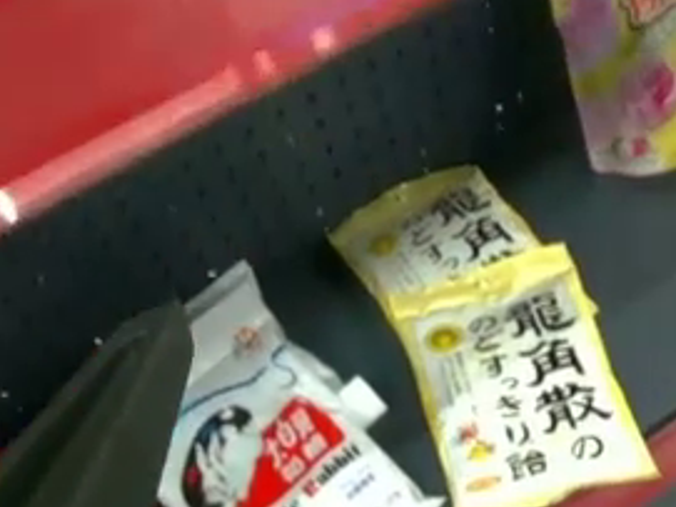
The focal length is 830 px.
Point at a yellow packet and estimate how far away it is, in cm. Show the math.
Pixel: (527, 408)
Edge pixels: (430, 416), (607, 358)
Span in pixels = √((607 - 430)² + (416 - 358)²) = 186 px
True span ≈ 12.4 cm
Depth = focal length × true span / span in pixels = 830 × 12.4 / 186 = 55.3 cm
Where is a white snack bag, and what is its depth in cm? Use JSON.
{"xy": [288, 493], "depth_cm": 51.9}
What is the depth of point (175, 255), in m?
0.606
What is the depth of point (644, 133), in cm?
63.4
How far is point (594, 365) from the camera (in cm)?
54.8
